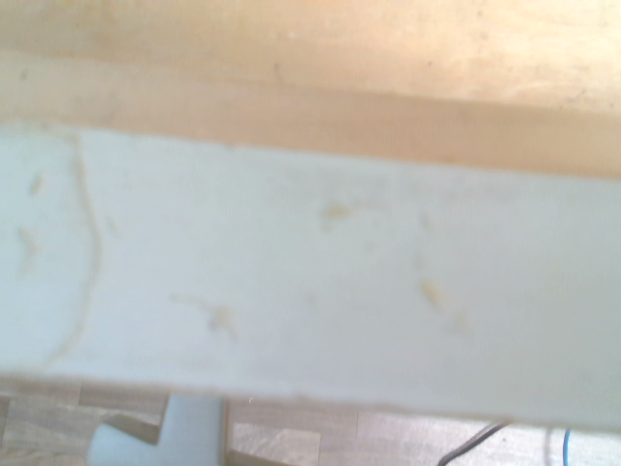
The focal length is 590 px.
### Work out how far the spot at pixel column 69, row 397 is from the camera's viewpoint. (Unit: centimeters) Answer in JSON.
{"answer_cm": 83.0}

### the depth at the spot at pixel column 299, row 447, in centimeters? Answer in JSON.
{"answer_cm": 82.2}

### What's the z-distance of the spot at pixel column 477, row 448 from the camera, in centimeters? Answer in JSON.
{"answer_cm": 82.5}

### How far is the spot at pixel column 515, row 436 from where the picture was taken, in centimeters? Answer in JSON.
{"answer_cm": 82.9}

